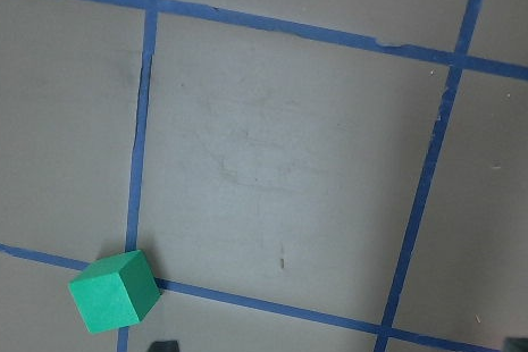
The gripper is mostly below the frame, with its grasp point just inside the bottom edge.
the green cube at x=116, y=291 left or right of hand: left
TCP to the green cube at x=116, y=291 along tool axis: 26.6 centimetres
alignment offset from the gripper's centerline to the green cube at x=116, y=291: left 17.0 centimetres / down 7.6 centimetres
